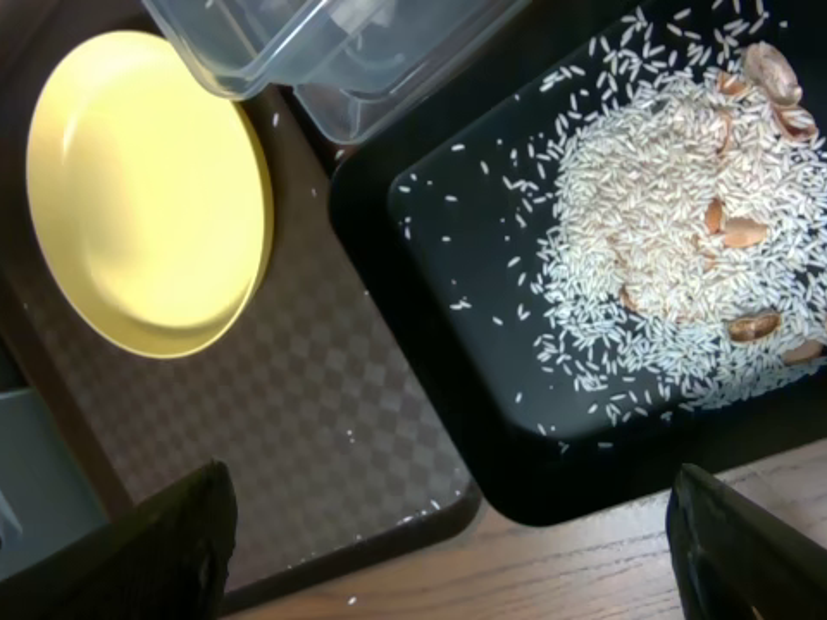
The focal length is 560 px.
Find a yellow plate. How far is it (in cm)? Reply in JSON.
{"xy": [149, 174], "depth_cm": 33.6}
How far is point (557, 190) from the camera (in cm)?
25.1
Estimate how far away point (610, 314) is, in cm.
25.4
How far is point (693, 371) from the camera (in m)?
0.246
